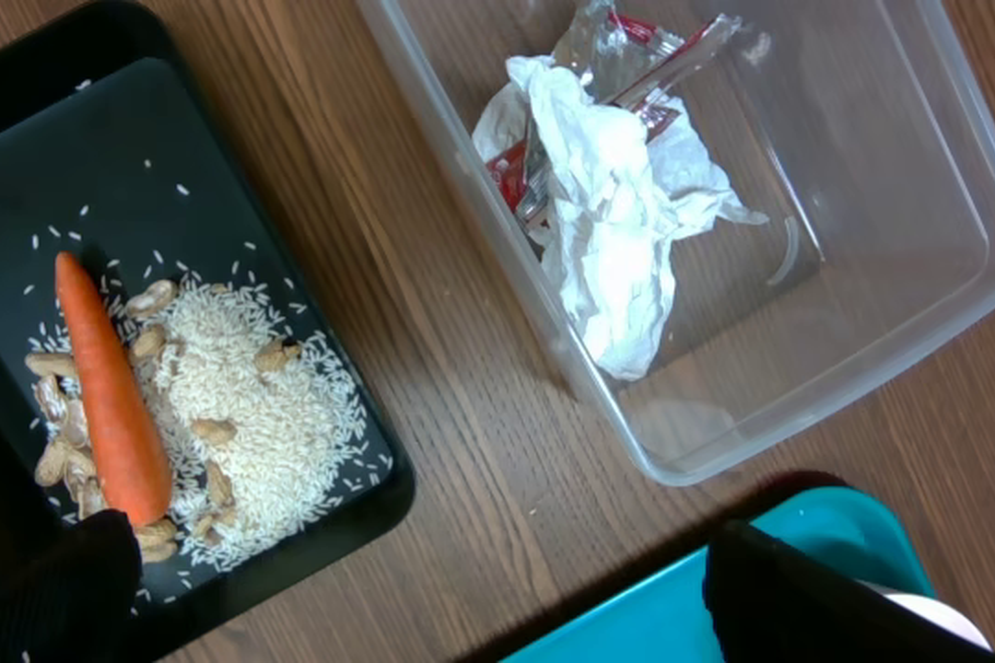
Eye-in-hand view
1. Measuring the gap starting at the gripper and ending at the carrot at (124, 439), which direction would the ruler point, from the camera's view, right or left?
left
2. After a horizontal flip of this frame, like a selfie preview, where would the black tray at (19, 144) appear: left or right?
right
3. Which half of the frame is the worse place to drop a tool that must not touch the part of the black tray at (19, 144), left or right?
left
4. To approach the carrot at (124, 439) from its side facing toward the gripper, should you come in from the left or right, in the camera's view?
right
